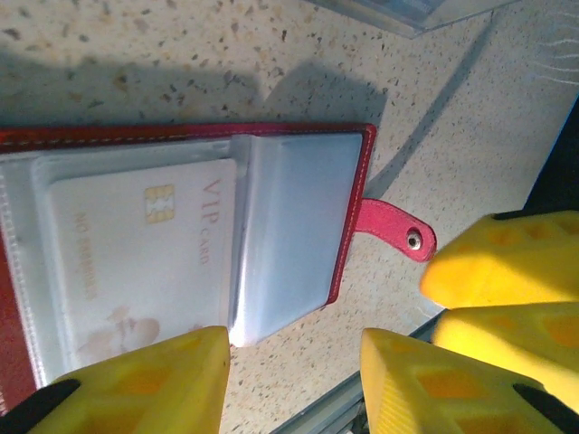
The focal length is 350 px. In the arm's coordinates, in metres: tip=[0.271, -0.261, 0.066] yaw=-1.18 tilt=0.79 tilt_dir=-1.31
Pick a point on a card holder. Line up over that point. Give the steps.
Card holder: at (357, 194)
Going straight down, the gripper lands at: (198, 264)
Offset right in the picture ≈ 0.092 m
Offset up in the picture ≈ -0.009 m (measured in the arm's xy plane; from this camera angle, the point appears above the landing spot)
Picture right, in the arm's axes = (cos(yaw), sin(yaw)) = (cos(-1.18), sin(-1.18)) = (0.381, -0.925)
Picture up, in the arm's axes = (-sin(yaw), cos(yaw)) = (0.925, 0.381)
Move = offset right * picture right + offset up * picture up = 0.092 * (0.381, -0.925) + (-0.009) * (0.925, 0.381) = (0.027, -0.089) m
Target = tip + move = (0.271, -0.261) + (0.027, -0.089) = (0.298, -0.350) m
Length of the move = sqrt(0.027^2 + (-0.089)^2) = 0.093 m
Lined up already (within 0.02 m)? 0.093 >= 0.02, so no
